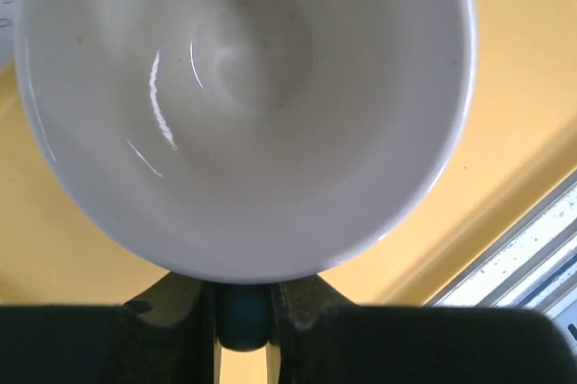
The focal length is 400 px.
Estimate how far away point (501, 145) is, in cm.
20.9
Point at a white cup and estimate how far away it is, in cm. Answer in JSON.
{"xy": [246, 101], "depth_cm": 14.3}
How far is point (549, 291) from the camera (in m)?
0.244
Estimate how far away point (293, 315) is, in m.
0.069
